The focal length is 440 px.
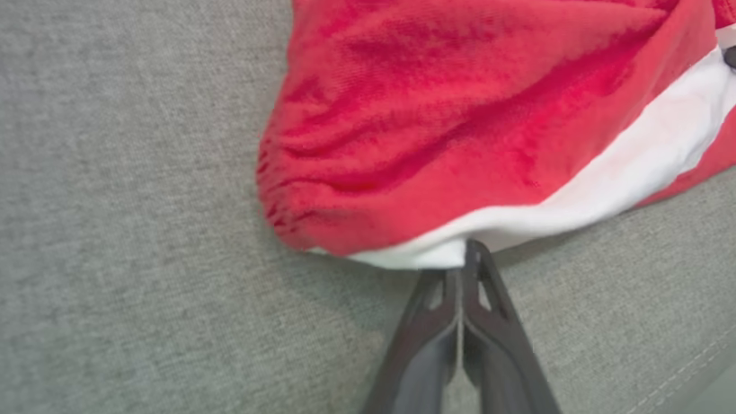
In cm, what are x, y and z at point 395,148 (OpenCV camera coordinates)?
(0.7, -1.4, 10.5)

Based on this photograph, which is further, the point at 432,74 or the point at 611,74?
the point at 611,74

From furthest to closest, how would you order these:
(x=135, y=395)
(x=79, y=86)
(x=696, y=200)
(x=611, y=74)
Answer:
(x=696, y=200) → (x=611, y=74) → (x=79, y=86) → (x=135, y=395)

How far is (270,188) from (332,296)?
0.029 m

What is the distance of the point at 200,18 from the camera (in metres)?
0.129

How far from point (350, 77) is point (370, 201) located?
0.096ft

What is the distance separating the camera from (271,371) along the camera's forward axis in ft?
0.323

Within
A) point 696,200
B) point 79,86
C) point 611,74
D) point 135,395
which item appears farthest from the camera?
point 696,200

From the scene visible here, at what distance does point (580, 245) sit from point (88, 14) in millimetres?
151

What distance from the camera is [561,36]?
0.117 meters

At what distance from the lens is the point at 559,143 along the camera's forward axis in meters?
0.122

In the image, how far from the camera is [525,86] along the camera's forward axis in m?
0.116

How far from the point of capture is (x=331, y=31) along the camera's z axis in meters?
0.106

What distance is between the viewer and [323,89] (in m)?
0.104

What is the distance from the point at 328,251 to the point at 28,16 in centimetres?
9.0

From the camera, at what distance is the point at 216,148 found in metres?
0.114

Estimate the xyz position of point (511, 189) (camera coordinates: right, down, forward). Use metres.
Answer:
(0.039, -0.005, 0.116)

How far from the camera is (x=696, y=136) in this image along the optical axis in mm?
156

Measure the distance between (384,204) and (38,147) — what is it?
0.073 meters

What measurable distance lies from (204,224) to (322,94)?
0.040 metres

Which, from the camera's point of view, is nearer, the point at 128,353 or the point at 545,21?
the point at 128,353

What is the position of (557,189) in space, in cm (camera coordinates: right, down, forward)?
(5.6, -0.6, 12.4)

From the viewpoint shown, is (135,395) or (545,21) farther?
(545,21)
